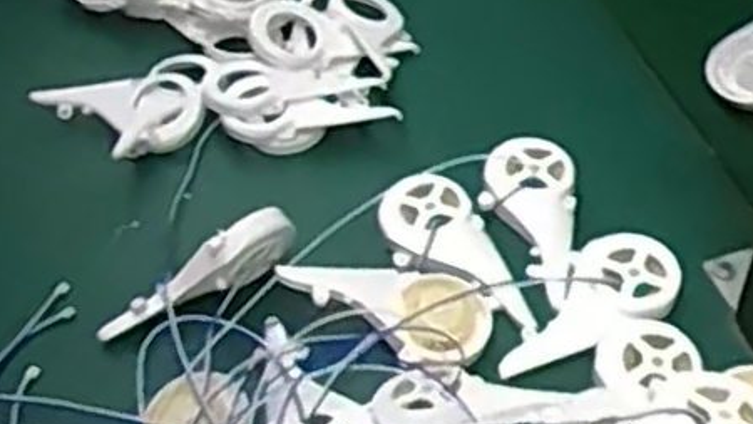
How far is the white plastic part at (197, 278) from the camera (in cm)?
48.6
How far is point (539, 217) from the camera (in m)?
0.513
